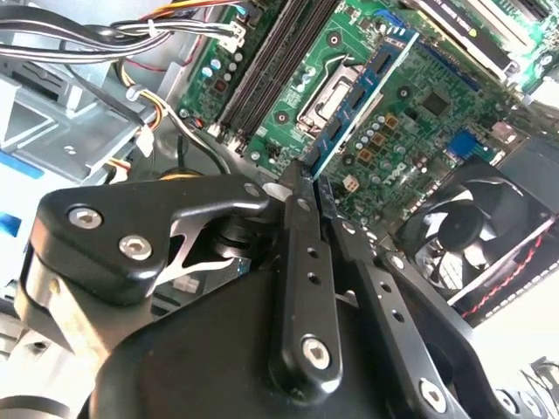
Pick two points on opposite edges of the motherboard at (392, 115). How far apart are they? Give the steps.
True size ≈ 27.3 cm
Endpoints: (188, 115), (513, 115)
Size in the image = 513 - 188 = 325 px
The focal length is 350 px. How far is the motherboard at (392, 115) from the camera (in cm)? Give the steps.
Distance from the camera = focal length * true size / size in the image = 350 * 27.3 / 325 = 29.4 cm
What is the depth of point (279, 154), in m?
0.319
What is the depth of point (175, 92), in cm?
30.0
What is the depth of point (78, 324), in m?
0.069
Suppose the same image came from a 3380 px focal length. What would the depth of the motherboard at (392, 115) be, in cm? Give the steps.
Distance from the camera = focal length * true size / size in the image = 3380 * 27.3 / 325 = 283.9 cm
